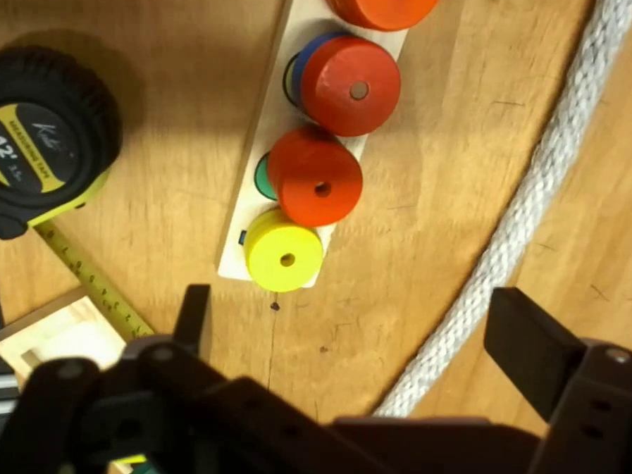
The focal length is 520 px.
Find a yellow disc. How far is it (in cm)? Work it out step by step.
Position in the image: (282, 245)
Edge pixels: (246, 233), (314, 275)
Apparent span = √((314 − 246)² + (275 − 233)²) = 80 px
Real span ≈ 3.9 cm
Depth = focal length × real span / apparent span = 520 × 3.9 / 80 = 25.4 cm
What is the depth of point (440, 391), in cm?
35.8
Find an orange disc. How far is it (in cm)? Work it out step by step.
Position in the image: (351, 75)
Edge pixels: (328, 130), (372, 42)
Apparent span = √((372 − 328)² + (130 − 42)²) = 98 px
Real span ≈ 3.6 cm
Depth = focal length × real span / apparent span = 520 × 3.6 / 98 = 19.1 cm
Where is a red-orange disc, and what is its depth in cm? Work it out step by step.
Position in the image: (382, 4)
Edge pixels: (330, 4), (435, 4)
Apparent span = 435 − 330 = 105 px
Real span ≈ 4.0 cm
Depth = focal length × real span / apparent span = 520 × 4.0 / 105 = 19.8 cm
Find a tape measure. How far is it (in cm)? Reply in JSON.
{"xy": [28, 118], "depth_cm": 18.7}
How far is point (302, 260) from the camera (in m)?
0.246
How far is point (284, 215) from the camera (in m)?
0.245
